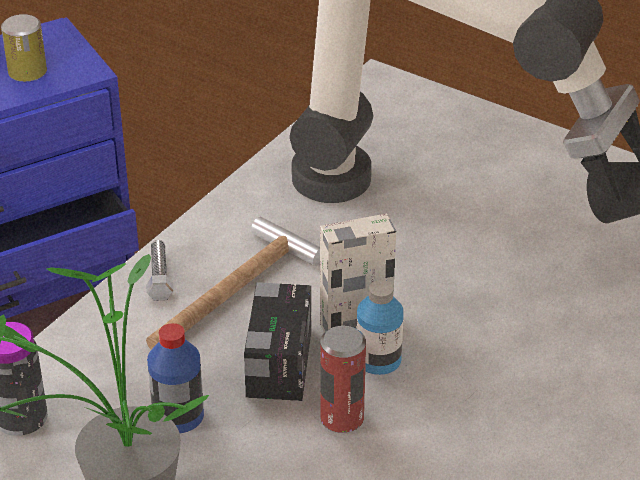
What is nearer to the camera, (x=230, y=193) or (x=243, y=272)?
(x=243, y=272)

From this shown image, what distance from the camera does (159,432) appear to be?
1689 millimetres

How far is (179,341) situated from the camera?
1.763 metres

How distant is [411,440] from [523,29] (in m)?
0.522

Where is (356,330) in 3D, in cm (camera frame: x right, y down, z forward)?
(4.3, 10.6, 177.6)

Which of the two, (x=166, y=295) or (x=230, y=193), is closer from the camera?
(x=166, y=295)

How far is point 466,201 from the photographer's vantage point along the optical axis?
7.171ft

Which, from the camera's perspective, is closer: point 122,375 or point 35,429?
point 122,375

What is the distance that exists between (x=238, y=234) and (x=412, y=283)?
26.0 centimetres

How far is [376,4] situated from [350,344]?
269.7 centimetres

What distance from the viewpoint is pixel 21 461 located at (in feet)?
5.892

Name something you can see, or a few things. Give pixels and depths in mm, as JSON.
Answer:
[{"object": "hammer", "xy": [246, 272], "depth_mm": 2027}, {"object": "bolt", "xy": [159, 277], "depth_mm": 2007}]

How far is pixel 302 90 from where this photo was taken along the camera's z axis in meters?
3.990

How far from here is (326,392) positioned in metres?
1.795

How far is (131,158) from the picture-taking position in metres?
3.755

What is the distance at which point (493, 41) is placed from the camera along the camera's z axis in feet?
13.710

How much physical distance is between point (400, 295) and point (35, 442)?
0.521 metres

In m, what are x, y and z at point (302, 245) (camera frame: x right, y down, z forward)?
(-0.024, 0.007, 2.069)
